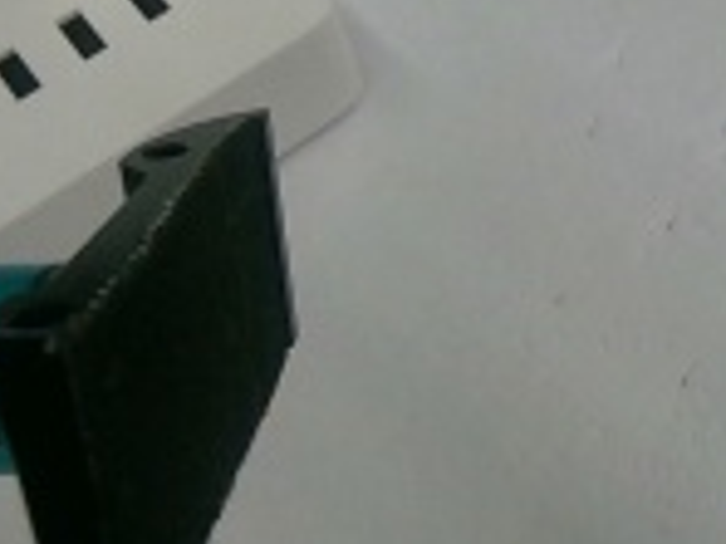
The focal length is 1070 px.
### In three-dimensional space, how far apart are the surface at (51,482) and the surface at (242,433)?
around 26 millimetres

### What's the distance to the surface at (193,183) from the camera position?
around 95 millimetres

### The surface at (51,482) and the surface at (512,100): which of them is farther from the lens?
the surface at (512,100)

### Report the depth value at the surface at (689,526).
around 181 millimetres

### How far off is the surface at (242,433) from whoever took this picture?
around 103 millimetres

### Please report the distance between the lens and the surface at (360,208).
around 223 millimetres

